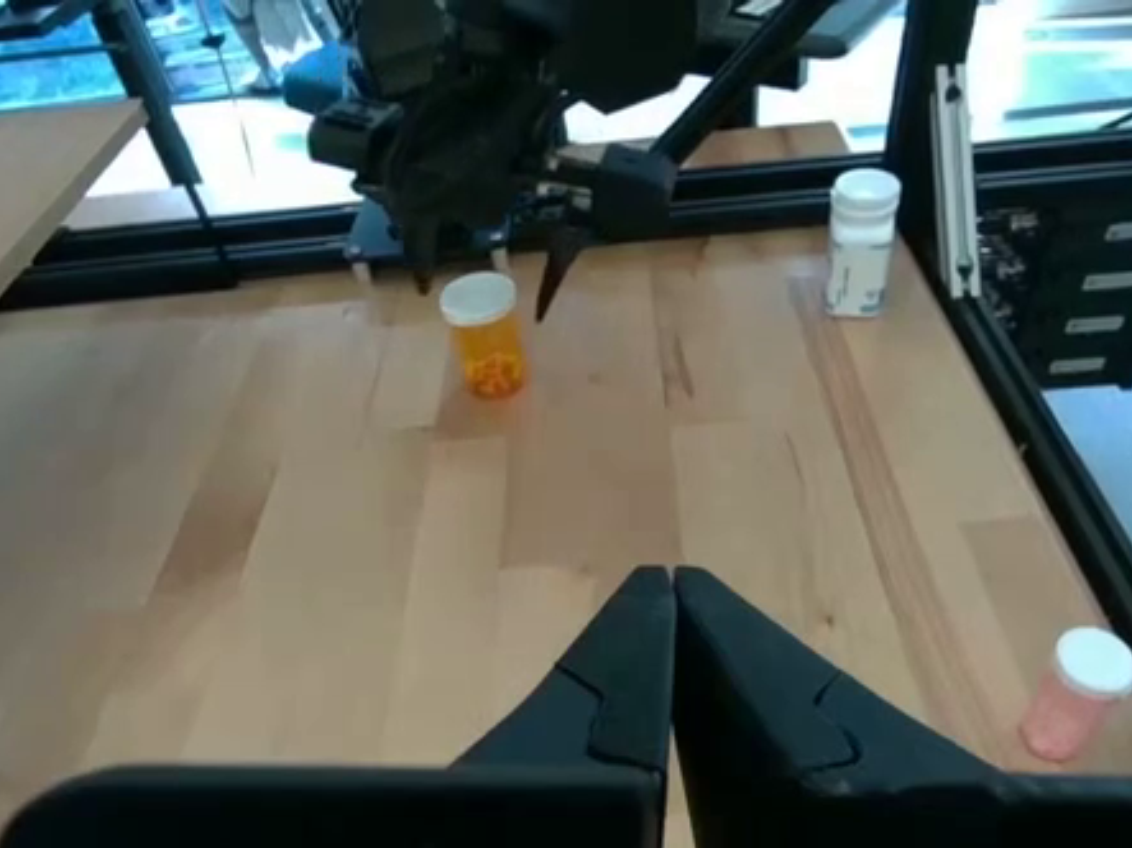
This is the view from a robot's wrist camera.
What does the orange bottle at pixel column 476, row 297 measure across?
1.5 in
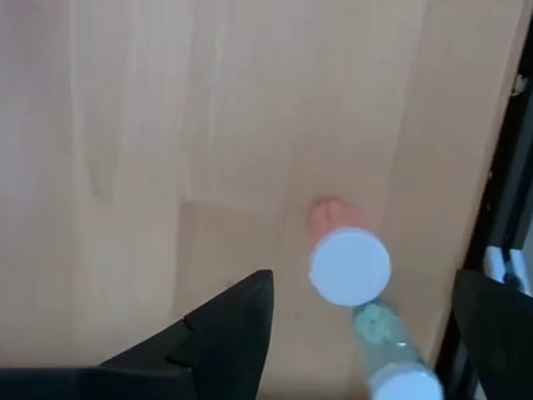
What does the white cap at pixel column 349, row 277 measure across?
1.0 in
